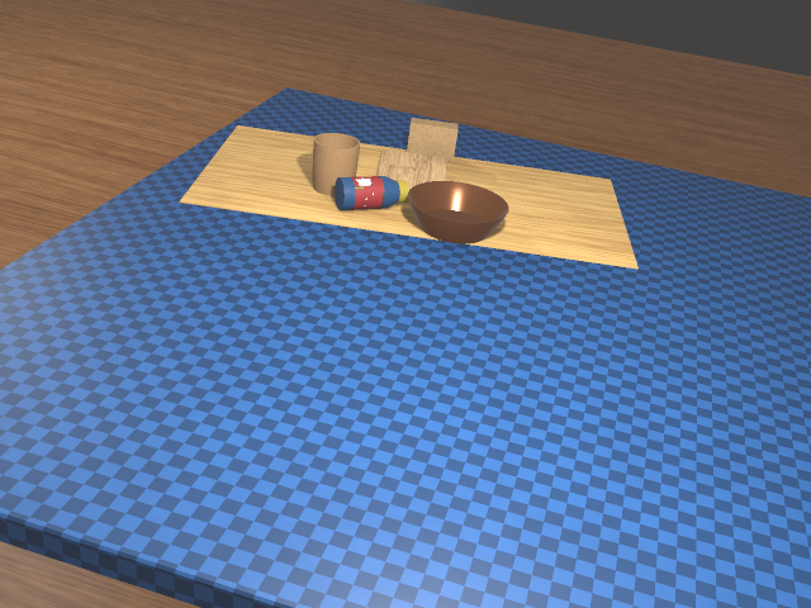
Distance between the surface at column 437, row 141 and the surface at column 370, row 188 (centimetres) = 24.4
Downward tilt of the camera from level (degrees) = 30
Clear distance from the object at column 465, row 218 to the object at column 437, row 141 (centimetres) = 17.5
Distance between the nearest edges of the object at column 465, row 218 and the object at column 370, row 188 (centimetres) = 1.1
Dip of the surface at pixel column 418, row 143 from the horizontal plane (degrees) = 90
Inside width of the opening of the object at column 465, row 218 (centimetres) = 12.8
